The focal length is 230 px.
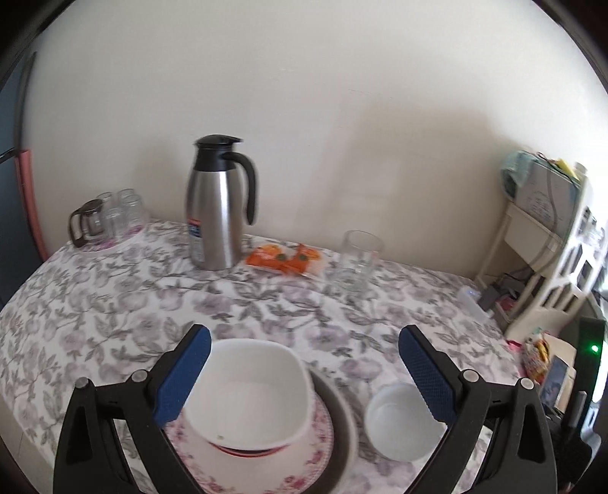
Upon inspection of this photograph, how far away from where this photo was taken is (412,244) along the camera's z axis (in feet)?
2.051

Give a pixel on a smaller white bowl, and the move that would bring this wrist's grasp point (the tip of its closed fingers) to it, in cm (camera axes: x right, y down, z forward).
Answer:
(399,422), offset (14.0, 19.9, 12.8)

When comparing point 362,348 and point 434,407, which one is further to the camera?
point 362,348

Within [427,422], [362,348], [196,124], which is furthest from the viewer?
[196,124]

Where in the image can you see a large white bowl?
(247, 395)

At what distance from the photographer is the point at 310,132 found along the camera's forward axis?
19.41 inches

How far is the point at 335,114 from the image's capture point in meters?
0.464

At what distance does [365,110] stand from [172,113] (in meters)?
0.507

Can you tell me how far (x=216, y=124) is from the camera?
49.0 centimetres

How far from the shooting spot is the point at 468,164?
0.476 metres

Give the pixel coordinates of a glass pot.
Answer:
(94,223)

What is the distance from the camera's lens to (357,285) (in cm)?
47.1

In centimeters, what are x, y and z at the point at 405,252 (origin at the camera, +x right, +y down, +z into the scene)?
(30.0, -2.7, 63.9)

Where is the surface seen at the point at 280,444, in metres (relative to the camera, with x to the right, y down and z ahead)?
(-0.017, 0.136, 0.133)

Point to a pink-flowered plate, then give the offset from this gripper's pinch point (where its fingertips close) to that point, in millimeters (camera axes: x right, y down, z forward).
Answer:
(315, 448), offset (14, 170, 63)

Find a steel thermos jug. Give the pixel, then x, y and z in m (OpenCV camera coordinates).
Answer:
(219, 205), at (-0.160, -0.106, 0.416)

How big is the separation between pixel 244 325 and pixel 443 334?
398mm

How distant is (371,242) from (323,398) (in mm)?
327

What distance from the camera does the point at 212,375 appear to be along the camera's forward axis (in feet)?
0.637

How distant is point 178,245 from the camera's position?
1.744 ft

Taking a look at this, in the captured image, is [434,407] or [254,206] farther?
[254,206]

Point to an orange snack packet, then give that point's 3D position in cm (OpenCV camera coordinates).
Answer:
[285, 258], at (-3.8, -0.5, 49.9)

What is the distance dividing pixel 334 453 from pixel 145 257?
54.7 centimetres
